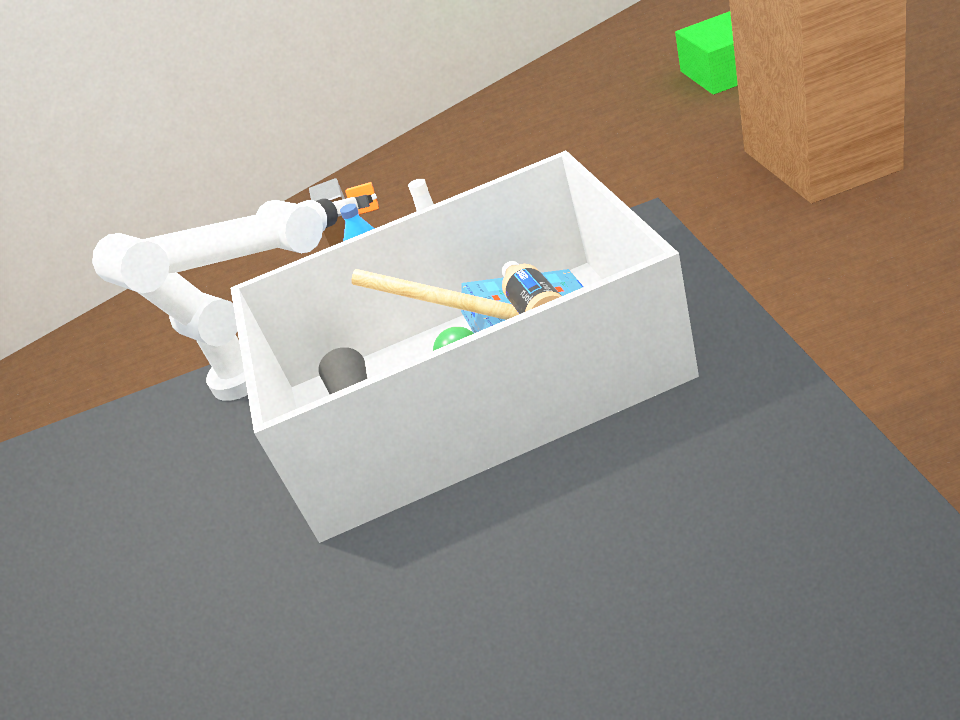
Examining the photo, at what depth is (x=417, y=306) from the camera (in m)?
1.563

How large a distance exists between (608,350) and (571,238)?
0.401m

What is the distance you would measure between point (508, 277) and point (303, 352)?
0.425 meters

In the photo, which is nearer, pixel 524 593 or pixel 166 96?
pixel 524 593

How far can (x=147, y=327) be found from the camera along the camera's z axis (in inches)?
152.70

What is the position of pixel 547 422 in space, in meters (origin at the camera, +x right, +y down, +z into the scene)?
(0.096, 0.089, 1.274)

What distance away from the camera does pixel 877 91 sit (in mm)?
3030

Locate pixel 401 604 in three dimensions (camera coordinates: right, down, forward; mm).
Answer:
(-100, 312, 1143)

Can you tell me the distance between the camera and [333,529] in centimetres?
126.0

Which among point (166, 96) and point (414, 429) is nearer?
point (414, 429)

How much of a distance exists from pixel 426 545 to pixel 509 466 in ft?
0.549

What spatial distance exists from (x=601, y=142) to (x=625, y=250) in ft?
9.285

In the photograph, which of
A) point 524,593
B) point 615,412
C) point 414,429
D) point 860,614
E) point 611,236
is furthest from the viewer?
point 611,236

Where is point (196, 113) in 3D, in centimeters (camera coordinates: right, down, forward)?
(-130.1, -113.1, 410.1)

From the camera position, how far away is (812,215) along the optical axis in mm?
3174

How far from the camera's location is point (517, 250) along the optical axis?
61.56 inches

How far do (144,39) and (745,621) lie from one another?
3746 millimetres

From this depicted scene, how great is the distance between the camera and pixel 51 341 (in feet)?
13.200

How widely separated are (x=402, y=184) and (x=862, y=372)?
2.441 meters

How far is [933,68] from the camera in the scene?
3747 mm

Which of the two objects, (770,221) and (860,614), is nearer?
(860,614)

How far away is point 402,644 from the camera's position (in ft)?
3.592

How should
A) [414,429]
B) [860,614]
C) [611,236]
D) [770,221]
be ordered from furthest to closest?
[770,221] > [611,236] > [414,429] > [860,614]
